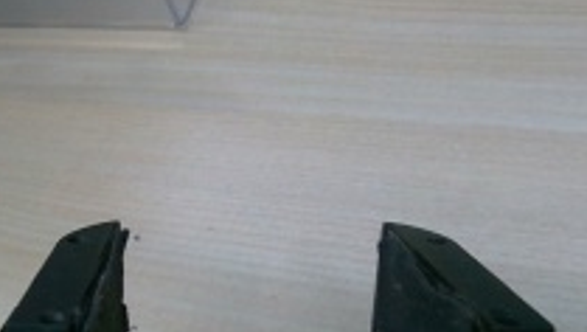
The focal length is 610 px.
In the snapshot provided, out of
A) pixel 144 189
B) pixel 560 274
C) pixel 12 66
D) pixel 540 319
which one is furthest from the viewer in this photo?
pixel 12 66

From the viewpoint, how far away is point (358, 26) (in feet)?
0.663

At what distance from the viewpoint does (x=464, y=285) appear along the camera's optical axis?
0.268 ft

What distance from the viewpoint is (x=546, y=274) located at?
0.498 feet

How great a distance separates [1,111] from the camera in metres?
0.216

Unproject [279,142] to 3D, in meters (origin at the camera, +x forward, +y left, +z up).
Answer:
(0.185, 0.005, 0.007)

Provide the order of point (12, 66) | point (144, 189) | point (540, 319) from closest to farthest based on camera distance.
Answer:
1. point (540, 319)
2. point (144, 189)
3. point (12, 66)

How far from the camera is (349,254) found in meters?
0.163

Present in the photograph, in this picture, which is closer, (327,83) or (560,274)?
(560,274)

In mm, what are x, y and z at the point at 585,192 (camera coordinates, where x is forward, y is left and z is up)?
(161, -70, -7)

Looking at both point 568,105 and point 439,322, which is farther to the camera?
point 568,105

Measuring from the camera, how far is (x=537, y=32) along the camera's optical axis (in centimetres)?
18.8

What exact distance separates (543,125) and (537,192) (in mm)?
20

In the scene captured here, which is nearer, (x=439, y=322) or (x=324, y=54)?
(x=439, y=322)

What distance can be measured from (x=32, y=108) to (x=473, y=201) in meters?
0.151

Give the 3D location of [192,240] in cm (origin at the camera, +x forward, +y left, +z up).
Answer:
(17.3, 2.9, -2.1)

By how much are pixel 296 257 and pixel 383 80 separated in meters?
0.061

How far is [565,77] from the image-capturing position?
178 millimetres

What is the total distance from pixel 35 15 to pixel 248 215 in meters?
0.123

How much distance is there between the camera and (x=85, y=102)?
0.209 m

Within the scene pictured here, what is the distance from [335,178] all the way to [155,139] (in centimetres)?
6.0

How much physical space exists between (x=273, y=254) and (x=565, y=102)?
0.282 feet

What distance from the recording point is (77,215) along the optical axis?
0.185 m
